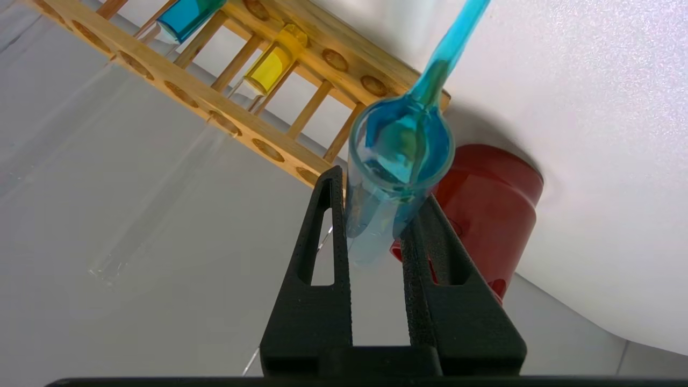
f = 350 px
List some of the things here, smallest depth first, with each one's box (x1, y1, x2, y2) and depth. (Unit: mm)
1. glass test tube: [90, 24, 307, 284]; 201 mm
2. glass test tube: [0, 0, 226, 203]; 201 mm
3. red ceramic mug: [435, 145, 543, 301]; 218 mm
4. wooden test tube rack: [28, 0, 419, 187]; 221 mm

